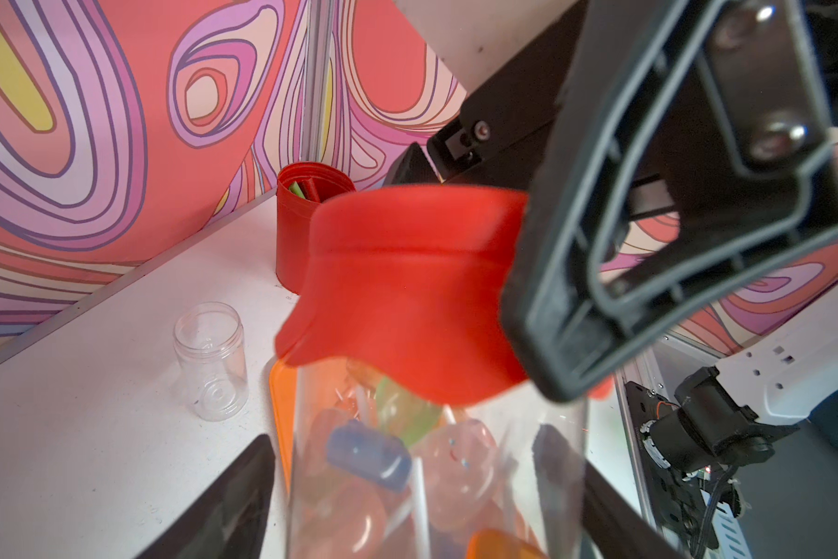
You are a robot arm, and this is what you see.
How far is it, along the gripper's heading, from the fingertips to the red cup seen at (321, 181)?
Answer:
Along the gripper's pointing direction, the red cup lies ahead of the fingertips by 0.41 metres.
Tell me which way, left or right, the TCP should go for the red cup.
Answer:
To center on the red cup, the arm must translate left.
